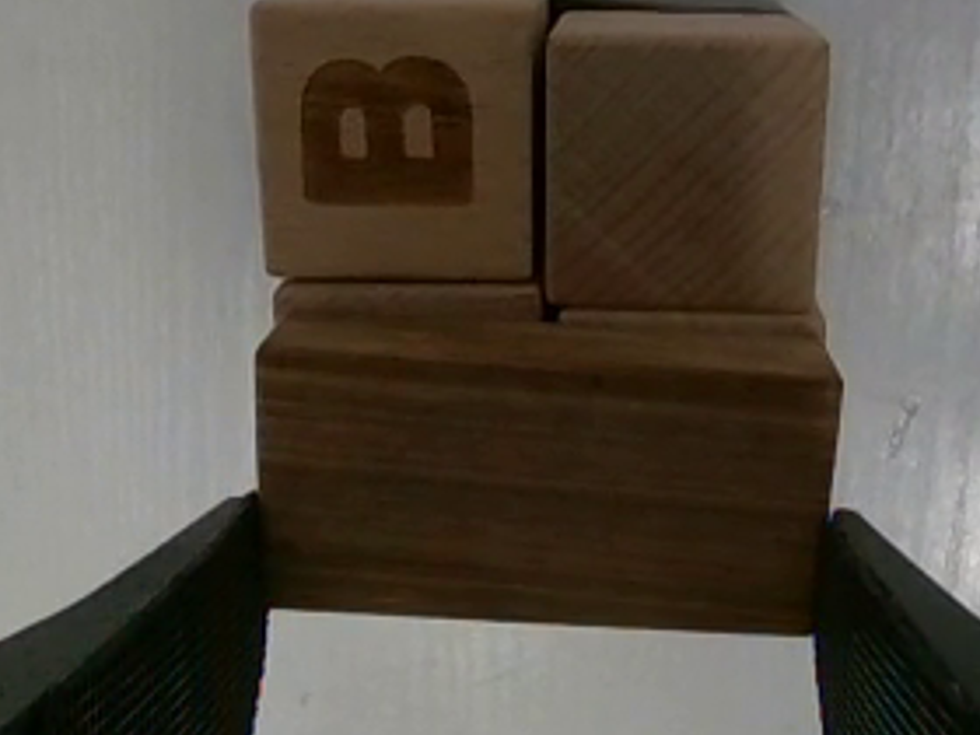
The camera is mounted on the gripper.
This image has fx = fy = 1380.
(1) Width of the small dark brown block at [519, 474] please. In metres, please. Tell me briefly.
Solution: Somewhere near 0.032 m.
(2) The small dark brown block at [519, 474]: how long, in metres? Answer in a sentence.
Solution: My estimate is 0.060 m.
(3) Depth reading at the small dark brown block at [519, 474], in metres? Tell me briefly.
Solution: Roughly 0.144 m.
